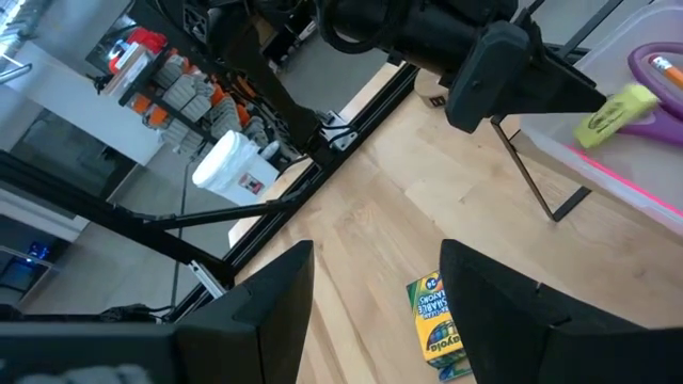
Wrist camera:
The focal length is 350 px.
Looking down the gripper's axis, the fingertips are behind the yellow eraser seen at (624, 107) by 15.3 centimeters.
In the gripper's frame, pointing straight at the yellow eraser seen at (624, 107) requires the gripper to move up.
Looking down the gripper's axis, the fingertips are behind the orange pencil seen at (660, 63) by 16.6 centimeters.
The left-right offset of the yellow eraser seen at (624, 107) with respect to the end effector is 18.9 centimeters to the right.
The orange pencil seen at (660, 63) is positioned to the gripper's right.
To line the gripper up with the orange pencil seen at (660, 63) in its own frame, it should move 21.5 centimeters to the right and 5.7 centimeters up.
